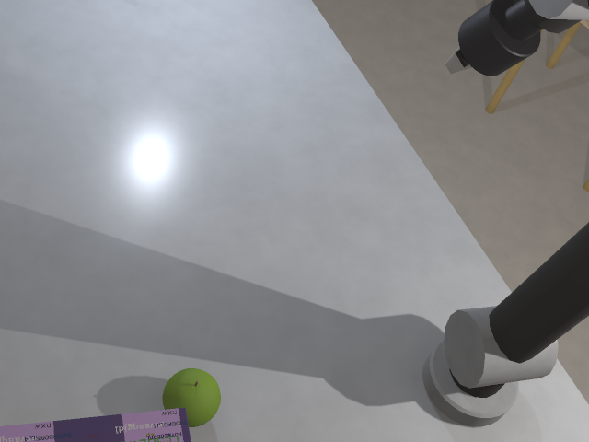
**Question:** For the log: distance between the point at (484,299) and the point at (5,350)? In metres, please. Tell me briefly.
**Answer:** I get 0.685 m.

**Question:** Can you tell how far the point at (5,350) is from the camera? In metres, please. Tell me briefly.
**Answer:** Maybe 1.064 m.

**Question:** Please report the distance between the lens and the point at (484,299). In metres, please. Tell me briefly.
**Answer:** It's roughly 1.298 m from the lens.

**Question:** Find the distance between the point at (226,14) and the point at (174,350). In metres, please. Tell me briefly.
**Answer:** 0.696 m

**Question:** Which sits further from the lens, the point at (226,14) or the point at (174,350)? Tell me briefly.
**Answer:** Farther: the point at (226,14)

